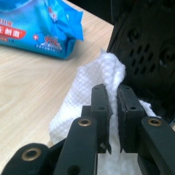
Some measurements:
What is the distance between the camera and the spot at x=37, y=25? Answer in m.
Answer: I'd estimate 0.223 meters.
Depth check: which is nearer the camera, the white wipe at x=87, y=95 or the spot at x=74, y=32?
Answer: That would be the white wipe at x=87, y=95.
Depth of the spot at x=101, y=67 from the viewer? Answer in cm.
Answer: Roughly 12.1 centimeters.
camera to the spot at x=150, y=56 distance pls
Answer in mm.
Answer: It's about 93 millimeters away.
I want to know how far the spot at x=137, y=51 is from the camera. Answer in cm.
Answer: Around 10.4 centimeters.
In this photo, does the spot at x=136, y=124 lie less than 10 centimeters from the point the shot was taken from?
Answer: Yes
